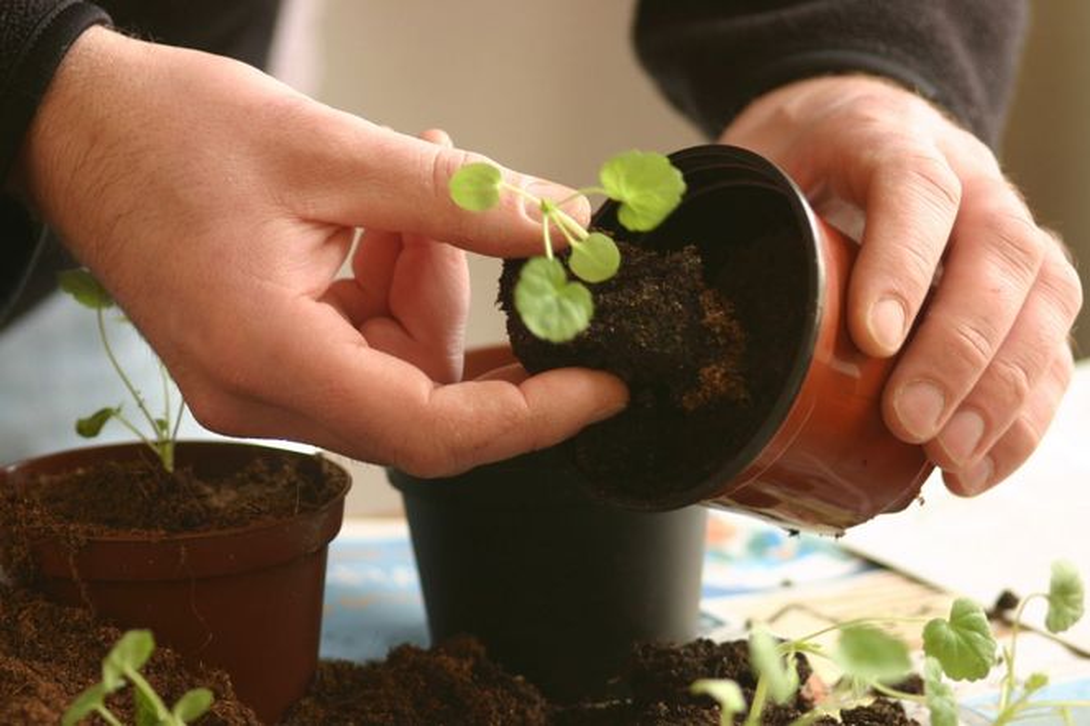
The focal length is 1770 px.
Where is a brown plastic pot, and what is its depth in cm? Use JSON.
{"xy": [821, 375], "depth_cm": 41.5}
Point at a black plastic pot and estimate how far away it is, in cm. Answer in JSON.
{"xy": [550, 569], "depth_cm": 52.1}
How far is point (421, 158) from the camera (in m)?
0.422
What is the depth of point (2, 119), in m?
0.454
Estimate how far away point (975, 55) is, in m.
0.635
